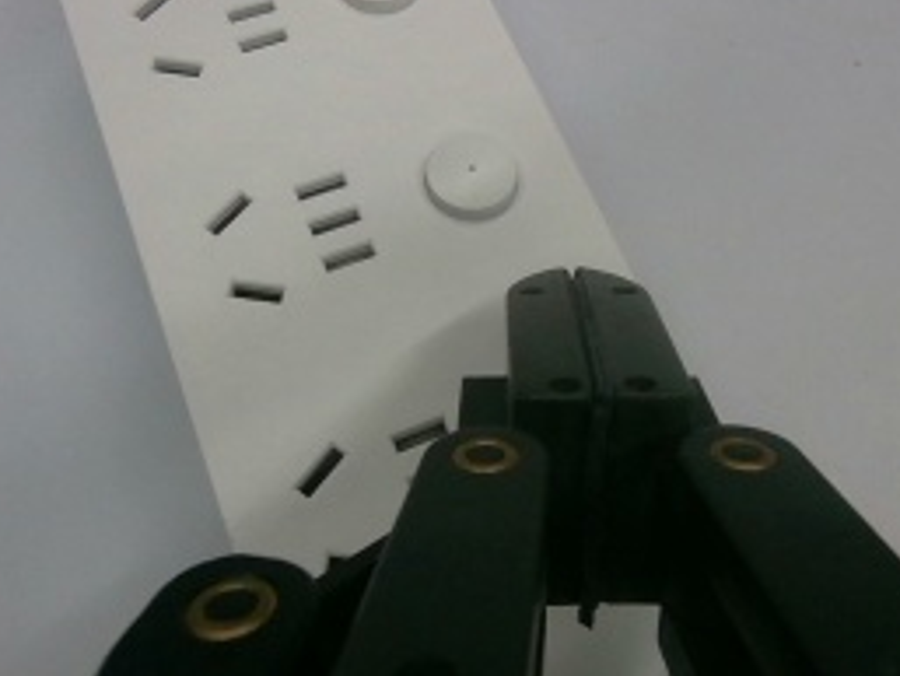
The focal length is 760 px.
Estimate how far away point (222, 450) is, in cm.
10.5
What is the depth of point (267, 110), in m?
0.122
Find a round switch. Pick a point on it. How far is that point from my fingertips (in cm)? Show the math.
Where the fingertips would meet: at (552, 342), depth ~ 10.8 cm
Round switch: at (471, 166), depth ~ 12.1 cm
Ahead = object depth - fingertip depth = 12.1 - 10.8 = 1.3 cm
Right of the fingertips ~ -1.2 cm
Down from the fingertips ~ -2.9 cm
Total distance = sqrt(ahead**2 + right**2 + down**2) = sqrt(1.3**2 + (-1.2)**2 + (-2.9)**2) = 3.4 cm
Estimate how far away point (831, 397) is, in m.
0.146
